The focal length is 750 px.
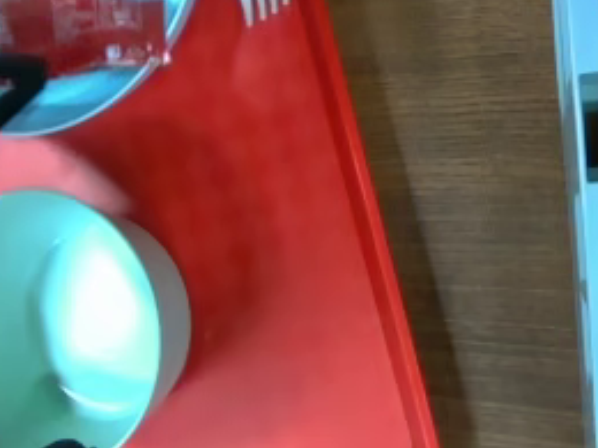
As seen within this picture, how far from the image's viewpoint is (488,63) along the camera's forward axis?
0.975ft

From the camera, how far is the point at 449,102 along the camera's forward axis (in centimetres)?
30.4

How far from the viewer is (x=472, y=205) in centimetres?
30.2

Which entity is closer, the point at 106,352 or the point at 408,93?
the point at 408,93

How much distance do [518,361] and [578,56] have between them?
0.15 m

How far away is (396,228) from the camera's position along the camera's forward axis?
315mm

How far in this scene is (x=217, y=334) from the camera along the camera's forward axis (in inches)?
13.64

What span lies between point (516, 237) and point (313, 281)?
0.09 m

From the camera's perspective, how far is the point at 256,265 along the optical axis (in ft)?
1.11

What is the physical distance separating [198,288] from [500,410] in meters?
0.14

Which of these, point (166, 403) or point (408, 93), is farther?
point (166, 403)

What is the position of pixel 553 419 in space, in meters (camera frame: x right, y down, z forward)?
(0.103, 0.079, 0.292)

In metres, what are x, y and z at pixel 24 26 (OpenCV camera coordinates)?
(-0.112, -0.082, 0.323)

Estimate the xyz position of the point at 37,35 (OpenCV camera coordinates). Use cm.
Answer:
(-10.6, -7.8, 32.3)

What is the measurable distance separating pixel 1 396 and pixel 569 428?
0.25 meters

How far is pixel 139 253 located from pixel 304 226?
0.07 meters

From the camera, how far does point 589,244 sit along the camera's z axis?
18.7 cm

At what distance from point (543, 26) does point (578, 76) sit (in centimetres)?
10.9

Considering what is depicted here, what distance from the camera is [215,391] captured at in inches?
13.71

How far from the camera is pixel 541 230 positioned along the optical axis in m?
0.29

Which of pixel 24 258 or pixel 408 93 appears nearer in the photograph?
pixel 408 93
